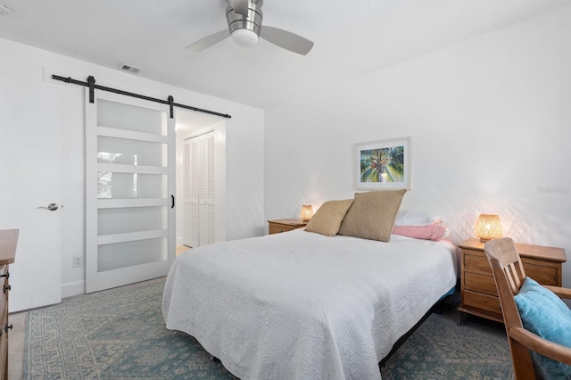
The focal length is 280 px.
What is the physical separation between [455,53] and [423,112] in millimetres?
589

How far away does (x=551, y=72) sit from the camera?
7.29 feet

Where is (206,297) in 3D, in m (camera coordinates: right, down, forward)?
(-0.49, 0.66, 1.72)

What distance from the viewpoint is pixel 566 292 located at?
1241 mm

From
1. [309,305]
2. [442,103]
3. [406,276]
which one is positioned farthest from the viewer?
[442,103]

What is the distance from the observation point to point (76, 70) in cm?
300

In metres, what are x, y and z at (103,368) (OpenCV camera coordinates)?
(-1.12, 1.10, 1.73)

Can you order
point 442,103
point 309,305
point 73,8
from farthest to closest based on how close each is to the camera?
point 442,103, point 73,8, point 309,305

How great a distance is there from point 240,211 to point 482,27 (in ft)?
12.1

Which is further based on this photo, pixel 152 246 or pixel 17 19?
pixel 152 246

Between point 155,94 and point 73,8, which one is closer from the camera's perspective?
point 73,8

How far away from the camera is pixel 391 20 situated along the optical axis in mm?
2277

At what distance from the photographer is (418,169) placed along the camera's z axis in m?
2.97

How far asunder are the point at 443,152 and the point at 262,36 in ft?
6.67

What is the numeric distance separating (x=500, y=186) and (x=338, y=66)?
200cm

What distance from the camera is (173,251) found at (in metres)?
3.73

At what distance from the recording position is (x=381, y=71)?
3.25m

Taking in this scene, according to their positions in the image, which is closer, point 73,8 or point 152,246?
point 73,8

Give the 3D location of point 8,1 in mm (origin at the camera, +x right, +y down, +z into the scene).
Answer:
(-2081, -1418, 2102)

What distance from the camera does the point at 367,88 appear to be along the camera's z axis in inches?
134

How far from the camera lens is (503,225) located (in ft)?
8.02

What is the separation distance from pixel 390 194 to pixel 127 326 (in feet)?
8.40

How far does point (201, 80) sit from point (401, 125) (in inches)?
99.0
